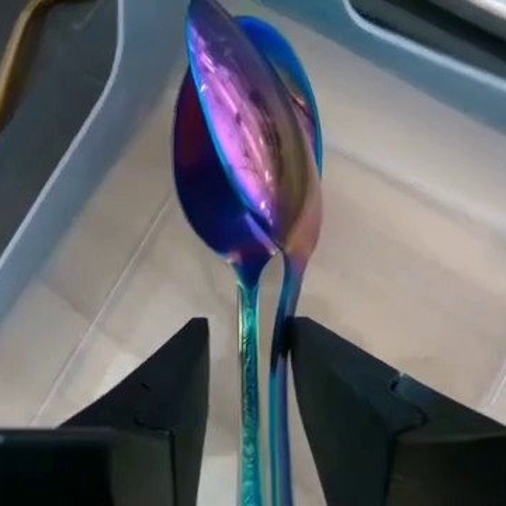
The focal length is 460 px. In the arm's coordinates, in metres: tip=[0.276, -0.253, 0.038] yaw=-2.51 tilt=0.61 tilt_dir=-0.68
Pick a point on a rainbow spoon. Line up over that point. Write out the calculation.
Rainbow spoon: at (250, 169)
Where the gripper would land: (261, 336)
Error right in the picture ~ 0.002 m
Error up in the picture ~ 0.035 m
Picture right, in the arm's axes = (cos(yaw), sin(yaw)) = (cos(-2.51), sin(-2.51)) = (-0.807, -0.590)
Picture up, in the arm's axes = (-sin(yaw), cos(yaw)) = (0.590, -0.807)
Move = error right * picture right + error up * picture up = 0.002 * (-0.807, -0.590) + 0.035 * (0.590, -0.807) = (0.019, -0.029) m
Target = tip + move = (0.276, -0.253) + (0.019, -0.029) = (0.295, -0.282) m
Length of the move = sqrt(0.019**2 + (-0.029)**2) = 0.035 m
Lined up already (within 0.02 m)? 0.035 >= 0.02, so no
